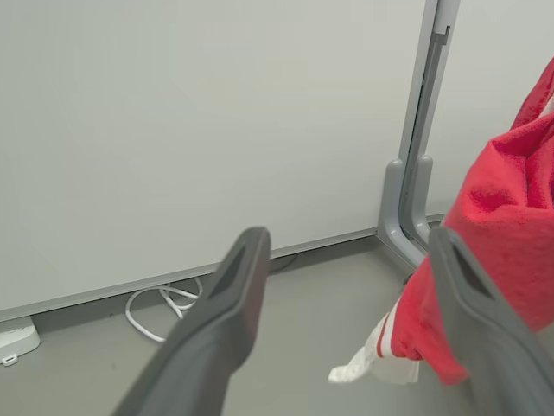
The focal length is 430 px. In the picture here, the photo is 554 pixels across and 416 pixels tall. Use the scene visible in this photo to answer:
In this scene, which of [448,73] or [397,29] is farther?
[448,73]

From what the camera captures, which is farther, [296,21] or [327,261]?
[327,261]

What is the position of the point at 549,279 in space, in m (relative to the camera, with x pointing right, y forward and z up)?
(0.107, 0.149, -0.029)

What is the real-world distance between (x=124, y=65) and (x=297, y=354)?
1.675ft

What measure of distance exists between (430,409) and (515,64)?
70.9 cm

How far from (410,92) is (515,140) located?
2.112ft

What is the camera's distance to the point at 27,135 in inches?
23.91

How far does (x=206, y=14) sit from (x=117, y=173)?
0.26 m

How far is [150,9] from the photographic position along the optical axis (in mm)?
578

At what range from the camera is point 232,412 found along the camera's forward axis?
63.0 cm

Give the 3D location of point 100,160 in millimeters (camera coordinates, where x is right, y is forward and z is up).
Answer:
(-243, 654, 67)

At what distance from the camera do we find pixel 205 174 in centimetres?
71.8

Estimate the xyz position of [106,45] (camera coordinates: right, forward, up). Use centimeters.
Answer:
(-21.1, 58.3, 20.7)

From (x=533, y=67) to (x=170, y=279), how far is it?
2.839ft

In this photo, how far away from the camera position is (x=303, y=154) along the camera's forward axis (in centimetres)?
76.1

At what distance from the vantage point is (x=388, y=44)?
0.71 metres

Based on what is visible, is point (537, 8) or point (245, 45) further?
point (537, 8)

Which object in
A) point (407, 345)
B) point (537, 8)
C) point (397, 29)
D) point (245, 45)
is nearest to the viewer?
point (407, 345)

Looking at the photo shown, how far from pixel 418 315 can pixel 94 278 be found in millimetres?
650

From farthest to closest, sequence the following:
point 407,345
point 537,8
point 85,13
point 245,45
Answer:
point 537,8, point 245,45, point 85,13, point 407,345

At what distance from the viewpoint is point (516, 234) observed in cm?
14.7

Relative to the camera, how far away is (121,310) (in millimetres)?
820

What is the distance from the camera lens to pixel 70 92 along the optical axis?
1.961 feet
